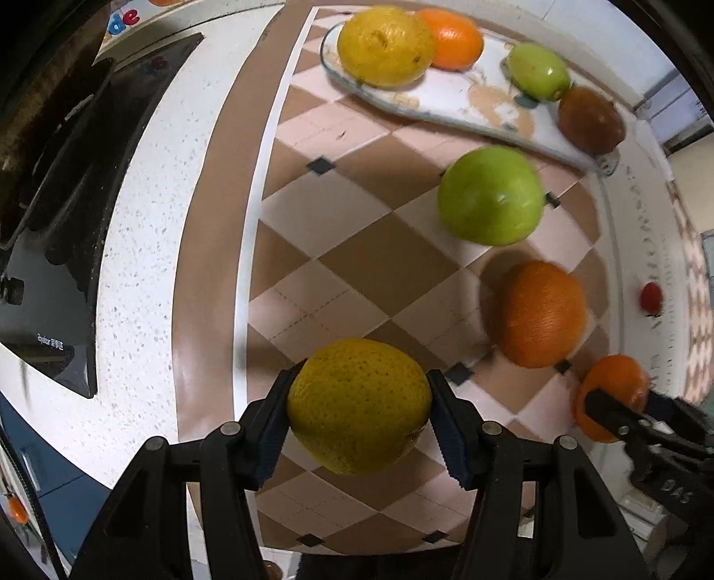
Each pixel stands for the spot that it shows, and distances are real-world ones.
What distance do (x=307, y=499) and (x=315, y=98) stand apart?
25.4 centimetres

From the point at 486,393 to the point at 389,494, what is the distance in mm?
80

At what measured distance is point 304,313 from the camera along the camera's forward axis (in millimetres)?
136

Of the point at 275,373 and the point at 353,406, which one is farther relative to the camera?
the point at 275,373

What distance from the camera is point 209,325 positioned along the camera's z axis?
132 mm

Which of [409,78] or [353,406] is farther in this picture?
[409,78]

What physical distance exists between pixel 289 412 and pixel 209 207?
0.12m

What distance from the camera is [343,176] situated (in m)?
0.14

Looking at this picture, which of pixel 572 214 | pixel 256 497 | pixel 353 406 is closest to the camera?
pixel 353 406

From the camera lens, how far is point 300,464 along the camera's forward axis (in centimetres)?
12.8

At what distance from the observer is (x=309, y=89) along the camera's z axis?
149 mm

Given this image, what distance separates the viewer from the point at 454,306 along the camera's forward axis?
5.50 inches

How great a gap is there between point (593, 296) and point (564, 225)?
0.185 ft

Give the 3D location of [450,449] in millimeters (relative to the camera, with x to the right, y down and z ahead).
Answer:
(30, 47, 76)

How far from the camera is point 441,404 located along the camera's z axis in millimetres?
88

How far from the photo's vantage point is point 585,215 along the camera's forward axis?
0.15m

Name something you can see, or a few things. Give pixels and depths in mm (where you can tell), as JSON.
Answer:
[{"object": "dark brown fruit", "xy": [588, 118]}, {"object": "black cooktop", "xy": [58, 214]}, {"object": "yellow-green lemon", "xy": [357, 403], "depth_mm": 83}, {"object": "green apple", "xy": [491, 196], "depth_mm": 104}, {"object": "patterned plate", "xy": [464, 98], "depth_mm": 147}, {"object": "green fruit", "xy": [538, 72]}]

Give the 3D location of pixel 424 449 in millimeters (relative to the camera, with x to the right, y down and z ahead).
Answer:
(36, 80, 132)
